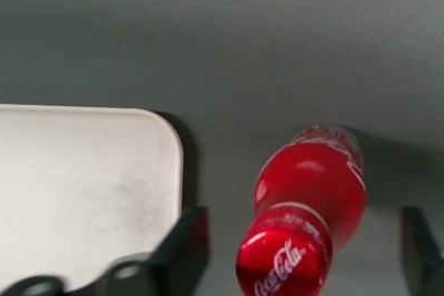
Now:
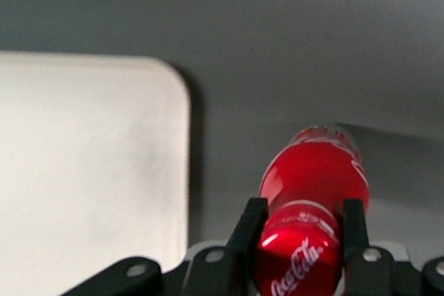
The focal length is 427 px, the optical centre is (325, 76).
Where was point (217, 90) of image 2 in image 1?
[212, 139]
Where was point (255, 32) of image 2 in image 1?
[252, 79]
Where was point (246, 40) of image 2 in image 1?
[243, 87]
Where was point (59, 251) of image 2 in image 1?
out of view
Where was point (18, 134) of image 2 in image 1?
[5, 186]
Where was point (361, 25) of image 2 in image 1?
[362, 71]
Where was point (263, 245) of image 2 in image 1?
moved
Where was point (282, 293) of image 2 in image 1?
moved
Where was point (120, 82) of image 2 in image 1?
[112, 131]
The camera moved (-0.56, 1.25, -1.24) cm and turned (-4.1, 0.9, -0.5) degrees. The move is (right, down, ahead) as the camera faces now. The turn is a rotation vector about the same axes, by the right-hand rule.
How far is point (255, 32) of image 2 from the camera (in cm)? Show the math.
Same point in image 1: (252, 79)
Lens distortion: small
Without the rotation = (252, 79) rotated by (4.1, -0.9, 0.5) degrees = (245, 48)
Disparity in y = 48 − 32 = 16 px
Pixels from centre = 48 − 76 = -28 px
Depth = (focal length × move down − pixels from centre × move ahead) ÷ disparity = (427 × 1.25 − (-28) × (-1.24)) ÷ 16 = (533.75 − 34.72) ÷ 16 = 499.03 ÷ 16 = 31.2 cm
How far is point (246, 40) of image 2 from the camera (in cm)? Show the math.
Same point in image 1: (243, 87)
Lens distortion: small
Without the rotation = (243, 87) rotated by (4.1, -0.9, 0.5) degrees = (236, 56)
Disparity in y = 56 − 40 = 16 px
Pixels from centre = 56 − 76 = -20 px
Depth = (focal length × move down − pixels from centre × move ahead) ÷ disparity = (427 × 1.25 − (-20) × (-1.24)) ÷ 16 = (533.75 − 24.8) ÷ 16 = 508.95 ÷ 16 = 31.8 cm
